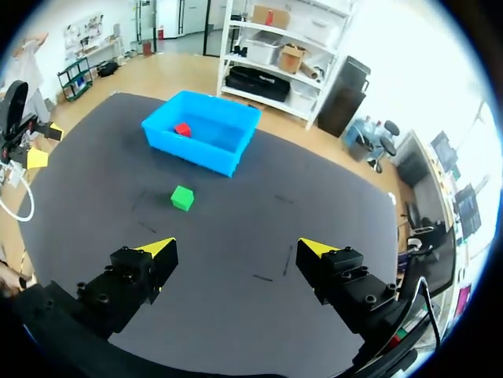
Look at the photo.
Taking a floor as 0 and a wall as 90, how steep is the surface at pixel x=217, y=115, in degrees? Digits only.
83
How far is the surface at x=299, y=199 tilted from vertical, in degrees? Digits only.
90
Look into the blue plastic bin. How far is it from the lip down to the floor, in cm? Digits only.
6.9
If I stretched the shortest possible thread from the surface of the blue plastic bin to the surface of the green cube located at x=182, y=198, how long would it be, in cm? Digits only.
6.5
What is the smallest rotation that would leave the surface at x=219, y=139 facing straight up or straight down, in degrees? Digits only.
1
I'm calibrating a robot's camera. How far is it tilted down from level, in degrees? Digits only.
57
